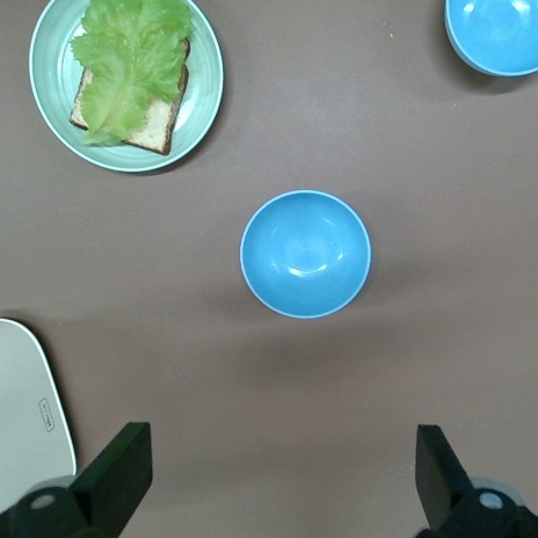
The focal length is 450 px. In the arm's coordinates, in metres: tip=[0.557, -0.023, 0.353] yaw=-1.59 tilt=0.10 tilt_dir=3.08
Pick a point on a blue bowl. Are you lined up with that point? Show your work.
Blue bowl: at (306, 254)
Where the gripper would land: (306, 262)
Error right in the image ≈ 0.001 m
Error up in the image ≈ 0.010 m
Image right, in the arm's axes = (cos(yaw), sin(yaw)) = (cos(-1.59), sin(-1.59)) = (-0.019, -1.000)
Image up, in the arm's axes = (-sin(yaw), cos(yaw)) = (1.000, -0.019)
Move = error right · image right + error up · image up = 0.001 · (-0.019, -1.000) + 0.010 · (1.000, -0.019) = (0.010, -0.001) m
Goal = tip + move = (0.557, -0.023) + (0.010, -0.001) = (0.567, -0.024) m
Length of the move = √(0.010² + (-0.001)²) = 0.010 m
Lined up (within 0.02 m)? 0.010 < 0.02, so yes
